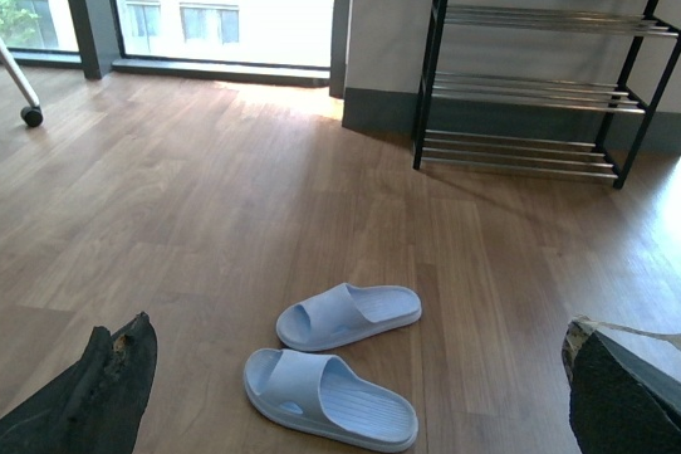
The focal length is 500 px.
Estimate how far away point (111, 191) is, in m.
1.143
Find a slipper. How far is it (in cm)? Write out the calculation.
Pixel: (308, 393)
Opposite edges: (244, 373), (417, 419)
Apparent span = √((417 - 244)² + (419 - 373)²) = 179 px
Physical span ≈ 23.8 cm
Distance from the camera = focal length · physical span / apparent span = 500 · 23.8 / 179 = 66.5 cm
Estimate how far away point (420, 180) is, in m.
1.185
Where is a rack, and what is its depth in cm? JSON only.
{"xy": [557, 157], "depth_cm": 129.0}
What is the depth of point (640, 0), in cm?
116.0
